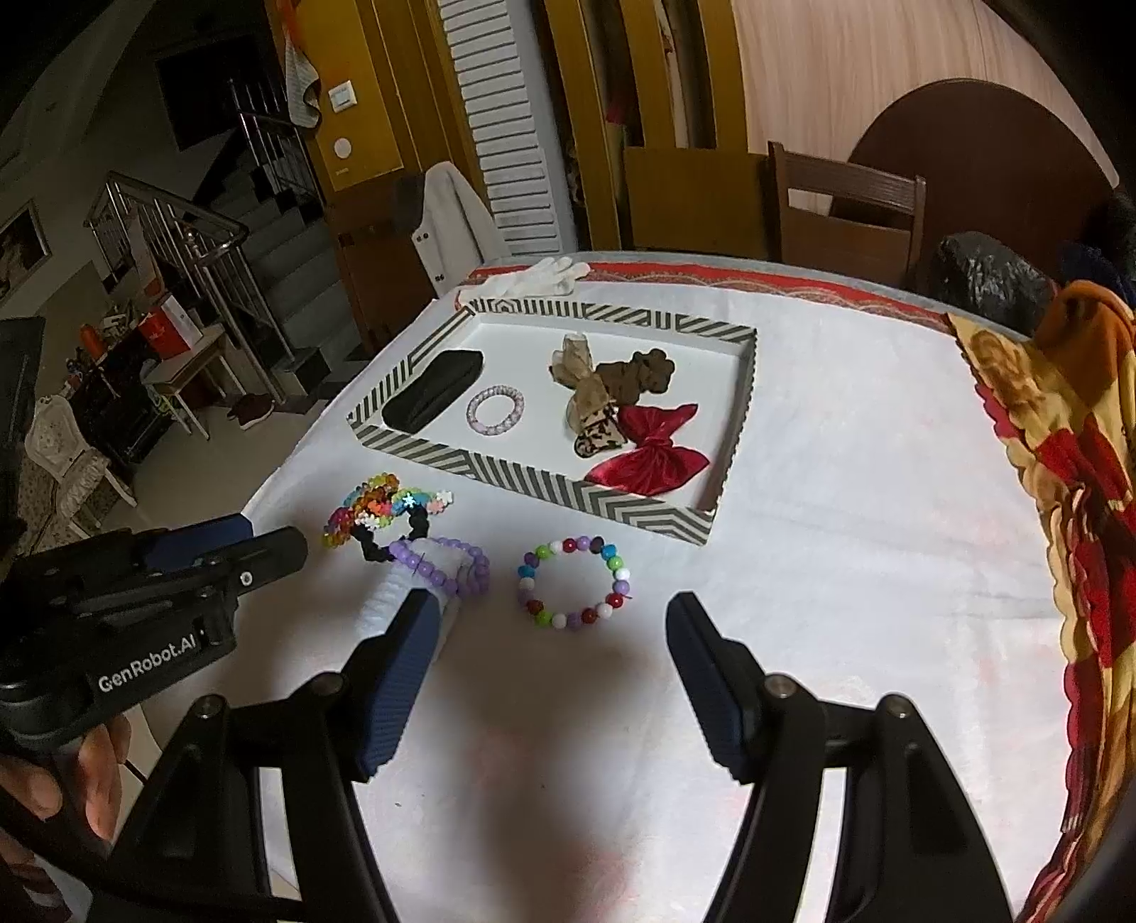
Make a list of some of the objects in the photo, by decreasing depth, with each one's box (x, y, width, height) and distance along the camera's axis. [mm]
1. wooden chair: [624, 148, 145, 111], 817 mm
2. wooden chair: [768, 142, 158, 146], 647 mm
3. white glove: [458, 256, 133, 48], 563 mm
4. brown scrunchie: [596, 348, 79, 58], 362 mm
5. colorful beaded bracelet: [323, 473, 130, 74], 325 mm
6. red bow hair clip: [585, 404, 125, 92], 293 mm
7. purple beaded bracelet: [389, 537, 101, 60], 271 mm
8. colorful beaded bracelet: [518, 536, 112, 94], 252 mm
9. white glove: [355, 539, 114, 121], 237 mm

